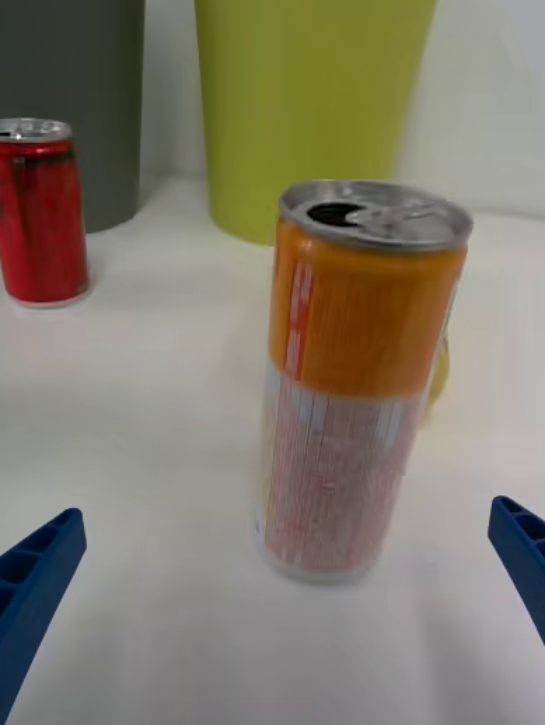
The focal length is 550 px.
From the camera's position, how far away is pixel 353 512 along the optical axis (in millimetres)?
177

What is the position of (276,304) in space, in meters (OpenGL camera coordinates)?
(0.001, 0.016, -0.153)

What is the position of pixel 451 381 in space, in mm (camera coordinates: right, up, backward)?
(105, -11, -320)

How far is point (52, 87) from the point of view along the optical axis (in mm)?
383

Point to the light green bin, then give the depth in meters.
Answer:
(313, 58), 0.376 meters

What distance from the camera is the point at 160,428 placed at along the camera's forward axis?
0.27m

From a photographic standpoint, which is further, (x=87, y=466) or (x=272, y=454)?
(x=87, y=466)

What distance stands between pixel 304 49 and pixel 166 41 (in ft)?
0.76

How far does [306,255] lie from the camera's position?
135 millimetres

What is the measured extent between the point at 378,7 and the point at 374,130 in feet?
0.28

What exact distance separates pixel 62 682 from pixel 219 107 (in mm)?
396

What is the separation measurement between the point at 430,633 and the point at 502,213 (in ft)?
1.72

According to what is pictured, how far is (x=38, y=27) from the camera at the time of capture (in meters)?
0.36

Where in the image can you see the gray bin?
(46, 51)

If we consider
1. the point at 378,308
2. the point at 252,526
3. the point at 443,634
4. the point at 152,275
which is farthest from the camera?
the point at 152,275

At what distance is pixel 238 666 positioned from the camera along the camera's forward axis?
0.18 m

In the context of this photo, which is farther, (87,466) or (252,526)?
(87,466)

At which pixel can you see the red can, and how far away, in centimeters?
(31, 212), 31.8 centimeters

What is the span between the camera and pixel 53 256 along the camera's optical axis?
1.110 feet

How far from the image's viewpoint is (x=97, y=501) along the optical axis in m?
0.23
